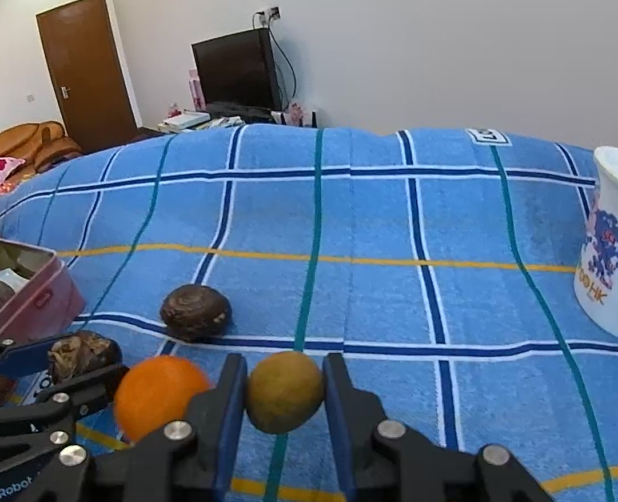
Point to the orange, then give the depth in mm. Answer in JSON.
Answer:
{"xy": [160, 397], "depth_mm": 123}

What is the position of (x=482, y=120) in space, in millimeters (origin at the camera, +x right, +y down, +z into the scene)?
(604, -454, 1047)

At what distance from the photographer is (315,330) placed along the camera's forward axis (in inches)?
7.52

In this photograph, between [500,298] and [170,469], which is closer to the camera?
[170,469]

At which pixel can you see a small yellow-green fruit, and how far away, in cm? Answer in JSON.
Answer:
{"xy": [286, 391], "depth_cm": 10.1}

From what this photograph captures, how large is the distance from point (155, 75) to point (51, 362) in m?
3.574

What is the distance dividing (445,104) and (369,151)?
106.2 centimetres

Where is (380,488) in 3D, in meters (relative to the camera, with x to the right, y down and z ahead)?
(0.016, 0.050, 0.061)

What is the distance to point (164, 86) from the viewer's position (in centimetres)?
287.8

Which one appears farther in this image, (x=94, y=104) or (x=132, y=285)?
(x=94, y=104)

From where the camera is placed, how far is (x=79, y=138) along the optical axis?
3.458 metres

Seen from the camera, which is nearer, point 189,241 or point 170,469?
point 170,469

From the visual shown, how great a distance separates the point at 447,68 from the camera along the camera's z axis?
1046 millimetres

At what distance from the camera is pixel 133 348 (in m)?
0.185

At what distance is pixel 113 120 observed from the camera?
3.703 metres

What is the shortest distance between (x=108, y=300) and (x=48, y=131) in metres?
3.924

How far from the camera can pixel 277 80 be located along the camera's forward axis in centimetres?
166.1

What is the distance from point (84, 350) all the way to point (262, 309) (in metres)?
0.106

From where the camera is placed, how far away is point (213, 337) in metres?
0.192
